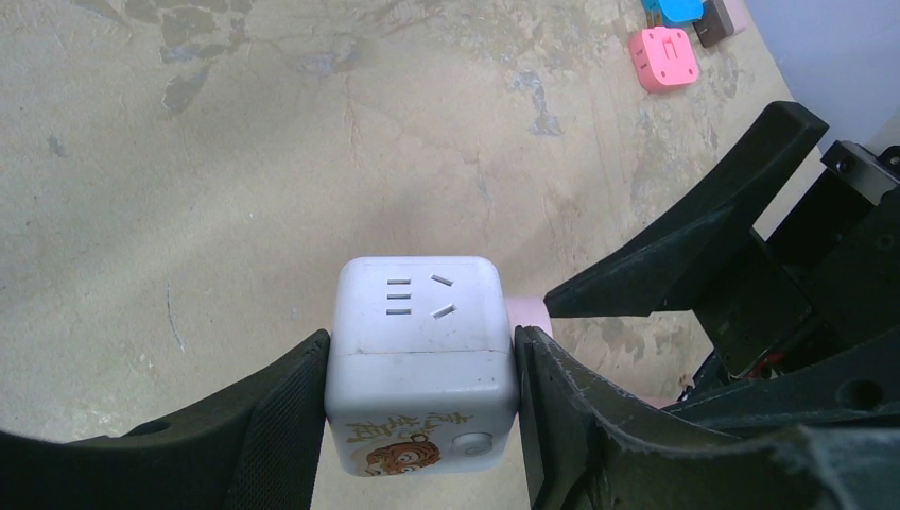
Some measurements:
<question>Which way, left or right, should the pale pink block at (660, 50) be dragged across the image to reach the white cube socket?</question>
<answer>Left.</answer>
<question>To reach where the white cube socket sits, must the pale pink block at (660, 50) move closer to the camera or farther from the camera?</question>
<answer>Closer.</answer>
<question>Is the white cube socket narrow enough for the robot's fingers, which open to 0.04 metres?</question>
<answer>No.</answer>
